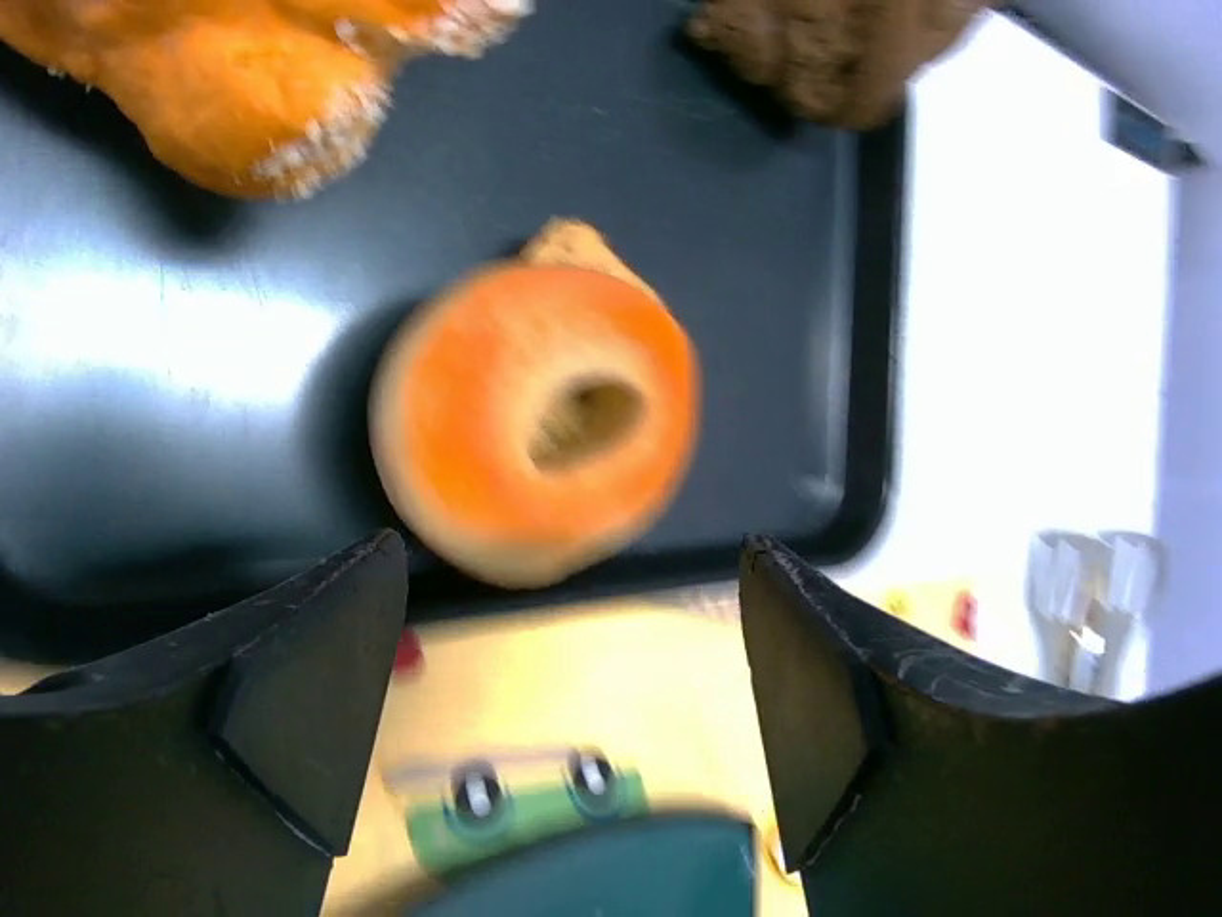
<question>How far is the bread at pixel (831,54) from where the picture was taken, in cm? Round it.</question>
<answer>27cm.</answer>
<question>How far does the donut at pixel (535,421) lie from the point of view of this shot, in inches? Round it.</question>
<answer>8in.</answer>
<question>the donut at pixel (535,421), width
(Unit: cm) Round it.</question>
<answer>9cm.</answer>
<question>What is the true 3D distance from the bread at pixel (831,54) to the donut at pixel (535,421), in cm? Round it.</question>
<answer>18cm.</answer>
